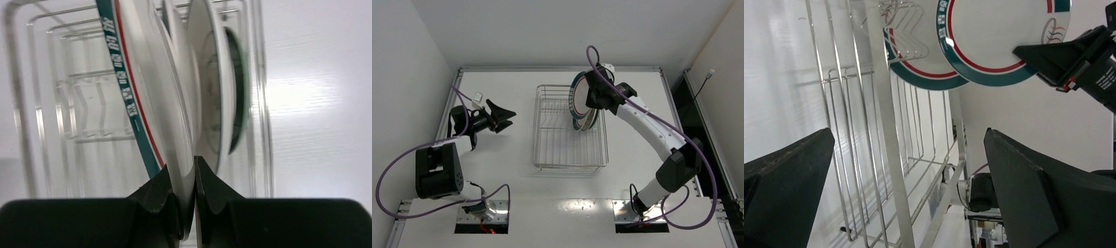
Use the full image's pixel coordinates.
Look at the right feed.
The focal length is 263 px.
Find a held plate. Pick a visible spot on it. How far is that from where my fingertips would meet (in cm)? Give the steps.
Where the fingertips would meet: pixel (907, 134), depth: about 14.9 cm
Held plate: pixel (1000, 7), depth: about 37.8 cm
Forward = object depth - fingertip depth = 37.8 - 14.9 = 22.9 cm
Right of the fingertips: about 12.5 cm
Down from the fingertips: about -15.5 cm
Straight-line distance = sqrt(forward^2 + right^2 + down^2) = sqrt(22.9^2 + 12.5^2 + (-15.5)^2) = 30.3 cm
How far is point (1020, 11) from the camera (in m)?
0.38
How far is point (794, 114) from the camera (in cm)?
27.0
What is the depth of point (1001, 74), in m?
0.40
